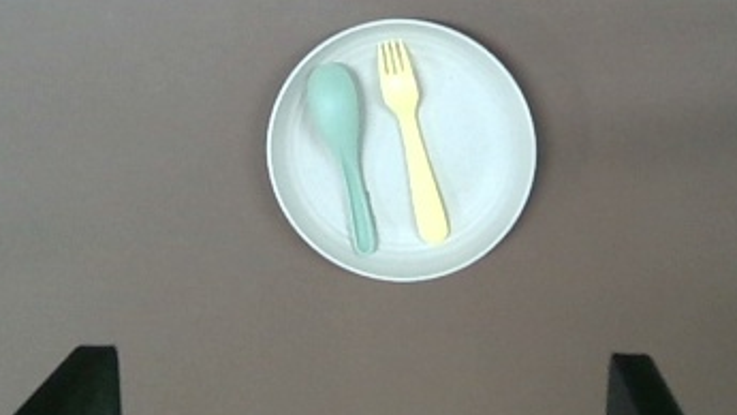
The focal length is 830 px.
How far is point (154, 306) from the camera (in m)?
0.667
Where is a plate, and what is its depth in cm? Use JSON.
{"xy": [475, 110], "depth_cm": 62.6}
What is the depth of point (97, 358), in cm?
14.1
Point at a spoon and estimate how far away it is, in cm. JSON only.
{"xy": [332, 90], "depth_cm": 61.1}
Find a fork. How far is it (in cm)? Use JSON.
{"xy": [394, 58], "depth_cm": 61.8}
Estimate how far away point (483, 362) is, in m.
0.663
